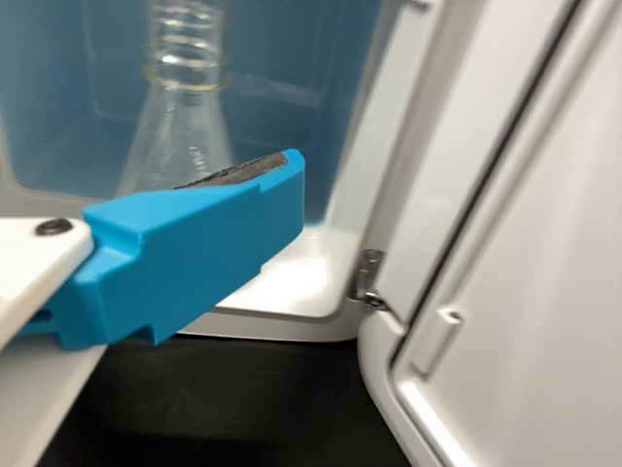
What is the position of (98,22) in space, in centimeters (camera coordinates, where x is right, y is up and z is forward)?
(-15.9, 16.1, 32.6)

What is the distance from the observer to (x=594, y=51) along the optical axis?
0.387 ft

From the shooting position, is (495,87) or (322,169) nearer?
(495,87)

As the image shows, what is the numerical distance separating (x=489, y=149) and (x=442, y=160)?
0.022 m

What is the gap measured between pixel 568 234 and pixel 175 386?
0.624ft

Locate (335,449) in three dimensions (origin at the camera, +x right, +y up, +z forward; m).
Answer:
(0.014, -0.106, 0.210)

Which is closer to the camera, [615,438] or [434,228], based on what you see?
[615,438]

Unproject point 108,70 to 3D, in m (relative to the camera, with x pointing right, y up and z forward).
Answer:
(-0.161, 0.133, 0.347)

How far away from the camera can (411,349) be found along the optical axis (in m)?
0.193

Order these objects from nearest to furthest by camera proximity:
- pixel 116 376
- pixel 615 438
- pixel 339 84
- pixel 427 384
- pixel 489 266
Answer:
1. pixel 615 438
2. pixel 489 266
3. pixel 427 384
4. pixel 116 376
5. pixel 339 84

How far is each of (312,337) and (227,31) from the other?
248mm

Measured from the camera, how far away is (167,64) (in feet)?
1.128

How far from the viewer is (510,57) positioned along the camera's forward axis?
0.449 feet

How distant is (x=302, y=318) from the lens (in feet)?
0.788

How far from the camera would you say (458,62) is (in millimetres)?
156

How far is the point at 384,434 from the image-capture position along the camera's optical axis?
220mm

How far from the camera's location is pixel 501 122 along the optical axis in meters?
0.142

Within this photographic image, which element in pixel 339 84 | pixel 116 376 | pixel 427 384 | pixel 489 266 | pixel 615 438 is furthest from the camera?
pixel 339 84

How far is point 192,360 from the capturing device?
0.768ft

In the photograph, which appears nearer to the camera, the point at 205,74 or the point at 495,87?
the point at 495,87

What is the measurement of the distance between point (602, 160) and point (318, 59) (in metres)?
0.274

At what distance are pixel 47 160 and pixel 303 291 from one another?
204 millimetres

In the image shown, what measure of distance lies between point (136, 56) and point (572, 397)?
0.360 metres
